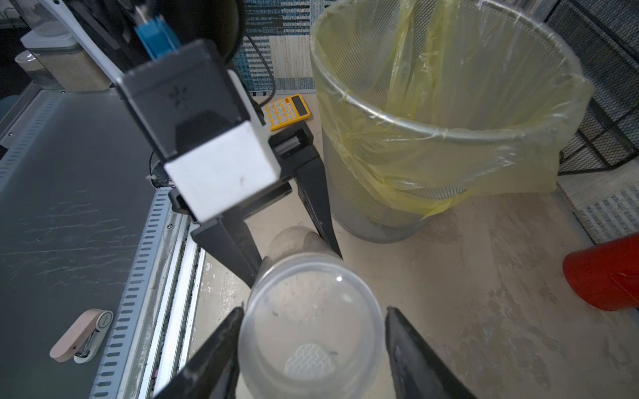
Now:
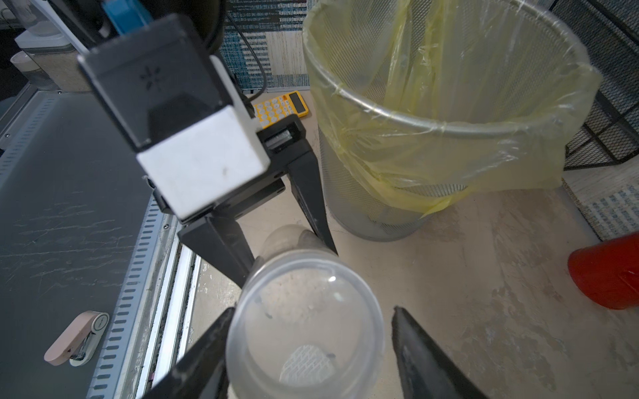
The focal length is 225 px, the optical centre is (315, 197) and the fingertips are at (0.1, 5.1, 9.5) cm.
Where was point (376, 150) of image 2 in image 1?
[380, 153]
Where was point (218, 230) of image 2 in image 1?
[228, 230]
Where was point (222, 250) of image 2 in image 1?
[232, 249]
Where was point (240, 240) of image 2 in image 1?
[248, 240]
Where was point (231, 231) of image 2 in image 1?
[240, 231]
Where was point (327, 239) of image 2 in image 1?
[332, 242]
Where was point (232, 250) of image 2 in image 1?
[241, 250]
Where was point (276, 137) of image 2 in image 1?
[284, 142]
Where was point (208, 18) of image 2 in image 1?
[228, 35]
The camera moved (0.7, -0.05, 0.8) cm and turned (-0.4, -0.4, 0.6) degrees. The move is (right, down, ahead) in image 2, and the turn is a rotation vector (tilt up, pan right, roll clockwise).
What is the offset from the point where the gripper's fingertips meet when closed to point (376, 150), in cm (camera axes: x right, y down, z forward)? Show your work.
Match in image 1: (380, 153)
Lens distortion: small
Without the rotation = (380, 153) rotated by (0.4, 0.4, -0.6) degrees = (381, 151)
Disparity in x = 381 - 376 = 5 px, too small to triangulate
Depth by eye: about 19.6 cm
Right of the camera: about 5.3 cm
Down from the camera: about -3.8 cm
From the fingertips = (right, down, depth) - fingertips = (5.3, -3.8, 19.6) - (0.1, 5.1, 9.5) = (5.2, -8.9, 10.1) cm
Would the fingertips close on that exact spot? no
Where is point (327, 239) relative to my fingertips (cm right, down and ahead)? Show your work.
Match in image 1: (332, 242)
Lens distortion: small
Without the rotation = (332, 242) rotated by (0.4, 0.4, -0.6) degrees = (334, 240)
Disparity in x = 334 - 327 = 7 px, too small to triangulate
Depth by eye: about 15.6 cm
Right of the camera: about 0.8 cm
Down from the camera: about 2.7 cm
From the fingertips = (right, down, depth) - fingertips = (0.8, 2.7, 15.6) - (0.1, 5.1, 9.5) = (0.7, -2.4, 6.1) cm
Would the fingertips close on that exact spot? no
